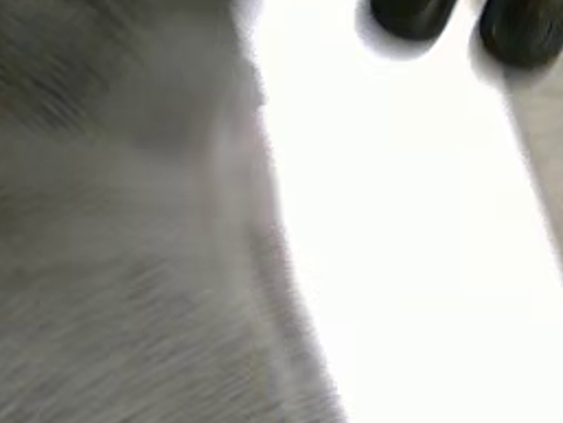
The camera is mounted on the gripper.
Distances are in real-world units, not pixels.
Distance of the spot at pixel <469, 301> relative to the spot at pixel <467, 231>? About 0.052 m
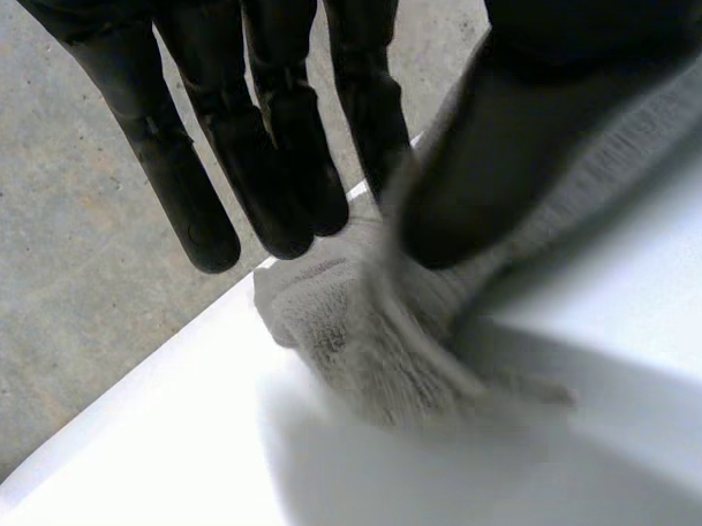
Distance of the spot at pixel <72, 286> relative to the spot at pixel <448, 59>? About 0.544 m
